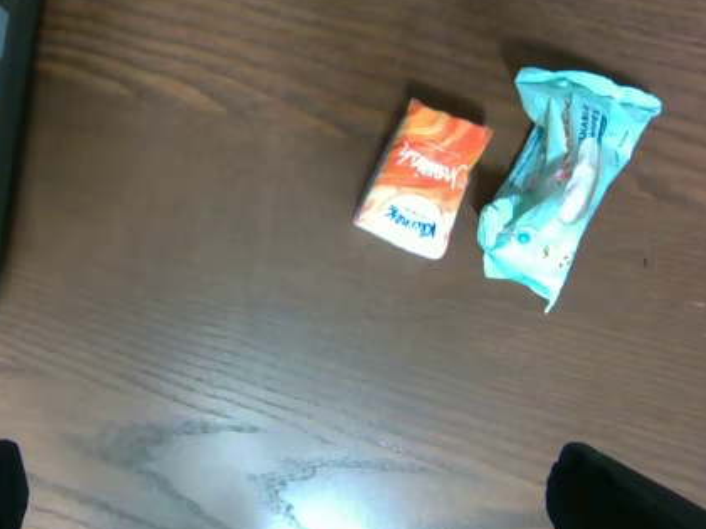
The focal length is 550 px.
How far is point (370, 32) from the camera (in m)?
0.320
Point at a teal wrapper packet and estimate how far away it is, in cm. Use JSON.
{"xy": [589, 113], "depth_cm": 27.1}
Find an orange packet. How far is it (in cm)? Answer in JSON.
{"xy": [409, 209], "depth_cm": 28.6}
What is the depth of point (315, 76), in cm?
32.3
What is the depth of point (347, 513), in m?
0.326
